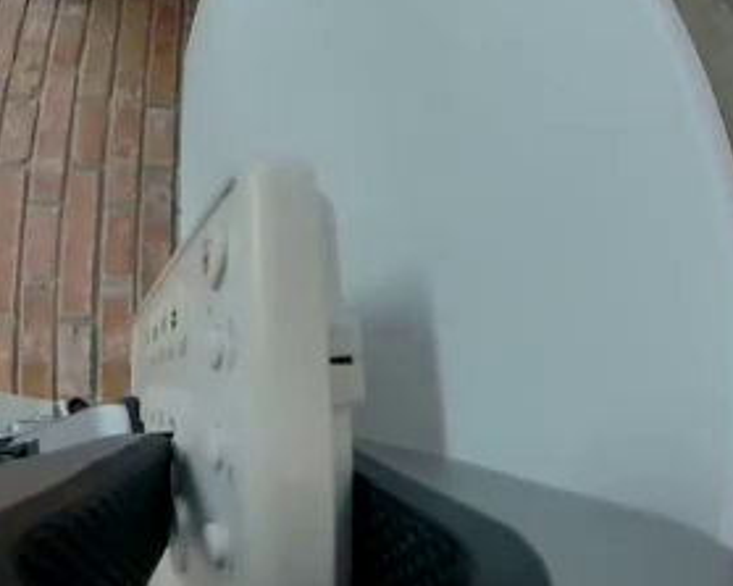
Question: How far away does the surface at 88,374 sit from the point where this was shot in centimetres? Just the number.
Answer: 47.5

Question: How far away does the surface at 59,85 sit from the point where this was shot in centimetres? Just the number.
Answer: 45.6

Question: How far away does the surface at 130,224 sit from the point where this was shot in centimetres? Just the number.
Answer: 51.9

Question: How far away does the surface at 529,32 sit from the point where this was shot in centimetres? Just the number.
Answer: 8.1

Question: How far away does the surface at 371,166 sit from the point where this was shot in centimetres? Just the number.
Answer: 13.7

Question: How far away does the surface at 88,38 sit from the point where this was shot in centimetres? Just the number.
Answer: 48.1

